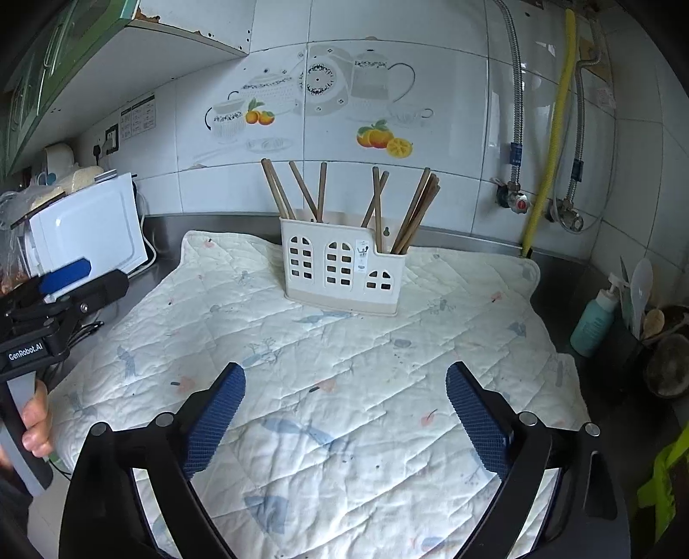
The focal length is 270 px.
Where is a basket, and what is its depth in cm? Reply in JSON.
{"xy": [333, 265], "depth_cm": 39.4}
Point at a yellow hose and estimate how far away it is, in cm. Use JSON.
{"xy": [532, 233], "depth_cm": 41.5}
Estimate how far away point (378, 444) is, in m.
0.23
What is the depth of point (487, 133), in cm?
35.9
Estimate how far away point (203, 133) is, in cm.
44.6
